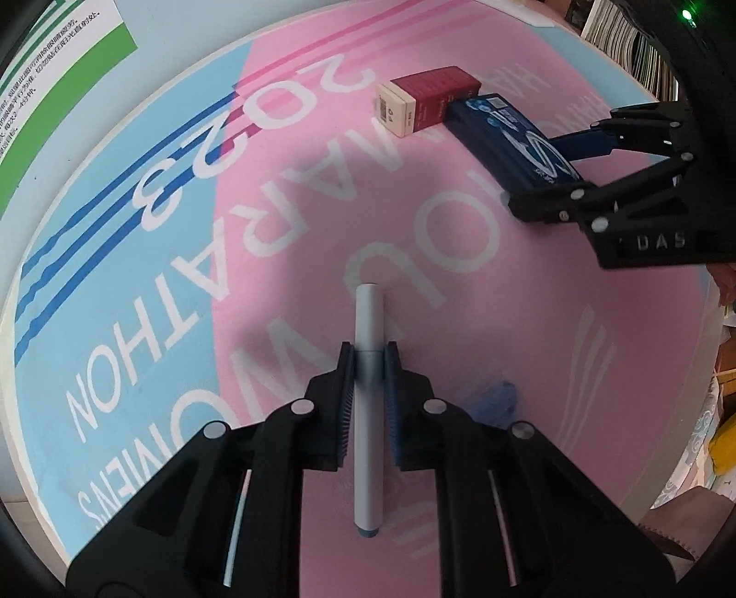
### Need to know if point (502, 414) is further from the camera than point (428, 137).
Nope.

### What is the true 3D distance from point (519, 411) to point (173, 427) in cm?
17.9

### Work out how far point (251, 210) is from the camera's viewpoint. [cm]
14.6

